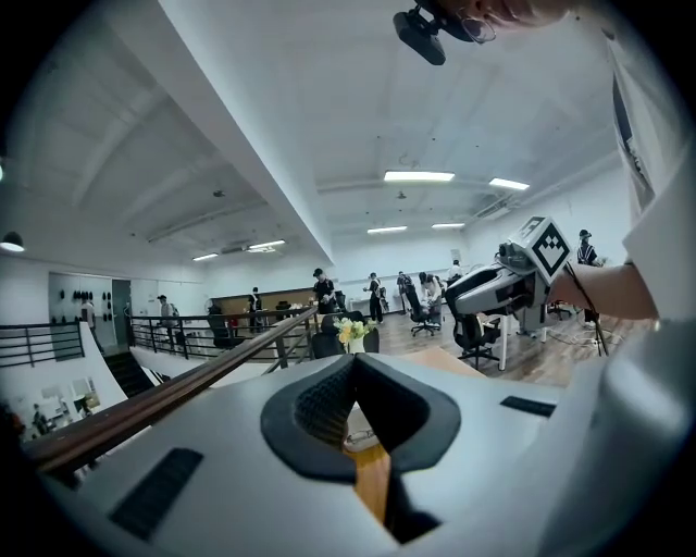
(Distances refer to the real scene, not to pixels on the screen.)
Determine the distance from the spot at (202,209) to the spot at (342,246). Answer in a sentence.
From the spot at (202,209) to the spot at (342,246) it is 4.42 meters.
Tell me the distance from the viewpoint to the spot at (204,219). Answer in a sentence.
In this image, the depth of the spot at (204,219) is roughly 3.35 meters.
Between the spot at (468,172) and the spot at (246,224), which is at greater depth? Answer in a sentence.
Between the spot at (468,172) and the spot at (246,224), the one lying at greater depth is the spot at (246,224).
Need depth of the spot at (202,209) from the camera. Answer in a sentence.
The spot at (202,209) is at a depth of 3.11 meters.
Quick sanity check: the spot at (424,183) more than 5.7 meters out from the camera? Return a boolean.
false
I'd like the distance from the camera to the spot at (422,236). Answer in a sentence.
From the lens, the spot at (422,236) is about 5.93 meters away.
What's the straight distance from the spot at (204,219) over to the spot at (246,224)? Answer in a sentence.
The segment joining the spot at (204,219) and the spot at (246,224) has a length of 1.20 meters.
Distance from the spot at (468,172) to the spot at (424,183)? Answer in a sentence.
The real-world distance between the spot at (424,183) and the spot at (468,172) is approximately 1.20 meters.
